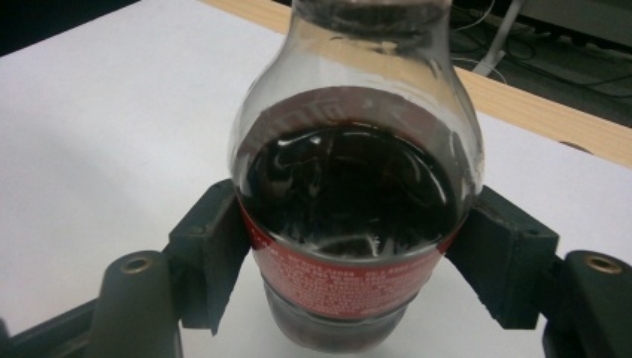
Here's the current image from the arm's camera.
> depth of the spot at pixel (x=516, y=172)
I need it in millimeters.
267 mm
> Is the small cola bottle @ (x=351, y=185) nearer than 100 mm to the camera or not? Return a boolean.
true
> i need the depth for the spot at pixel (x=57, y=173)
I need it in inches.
10.2 in
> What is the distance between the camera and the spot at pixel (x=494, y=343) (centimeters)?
18.4 cm
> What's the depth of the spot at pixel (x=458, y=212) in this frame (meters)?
0.071 m
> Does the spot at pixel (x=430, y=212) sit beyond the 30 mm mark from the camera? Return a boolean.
true
